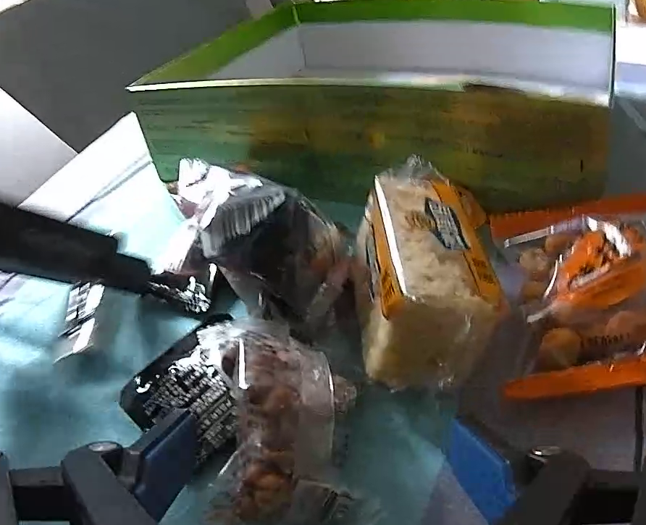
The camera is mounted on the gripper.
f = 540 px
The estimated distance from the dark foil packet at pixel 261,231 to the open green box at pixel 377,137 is 87 mm.
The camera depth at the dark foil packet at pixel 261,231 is 195 mm.
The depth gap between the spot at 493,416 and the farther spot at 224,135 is 131 mm.
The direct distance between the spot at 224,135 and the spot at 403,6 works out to 207 mm.
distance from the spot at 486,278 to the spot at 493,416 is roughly 47 mm
